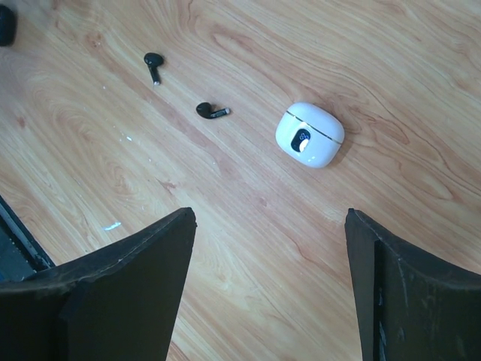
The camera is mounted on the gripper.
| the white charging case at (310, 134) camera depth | 0.25 m |
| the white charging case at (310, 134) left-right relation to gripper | Right |
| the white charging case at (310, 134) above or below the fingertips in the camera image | Above |
